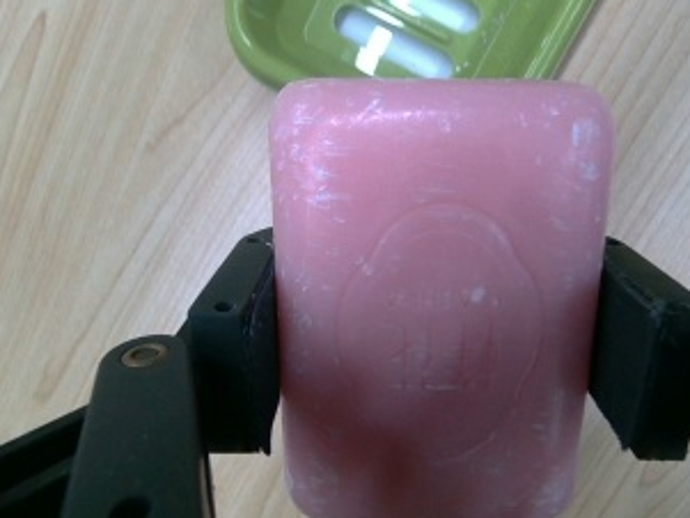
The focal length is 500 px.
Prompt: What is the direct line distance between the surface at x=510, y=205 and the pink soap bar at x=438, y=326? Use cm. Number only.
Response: 2.2

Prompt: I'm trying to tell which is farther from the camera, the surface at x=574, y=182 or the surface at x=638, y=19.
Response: surface at x=638, y=19

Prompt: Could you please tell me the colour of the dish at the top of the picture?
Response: Green

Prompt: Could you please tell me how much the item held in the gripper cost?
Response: I can't tell its price from the photo.

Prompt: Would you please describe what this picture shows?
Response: A black gripper is holding a pink bar of soap above a light wood-grain surface, with a green soap dish partly visible behind it.

